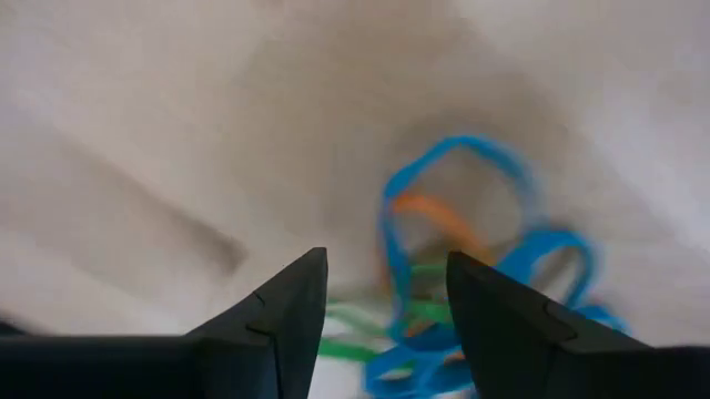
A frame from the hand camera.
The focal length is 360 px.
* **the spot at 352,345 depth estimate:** 14 centimetres
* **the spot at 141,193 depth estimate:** 11 centimetres
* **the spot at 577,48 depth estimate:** 9 centimetres
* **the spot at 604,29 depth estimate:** 9 centimetres
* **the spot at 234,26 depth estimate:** 9 centimetres
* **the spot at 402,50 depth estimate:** 9 centimetres
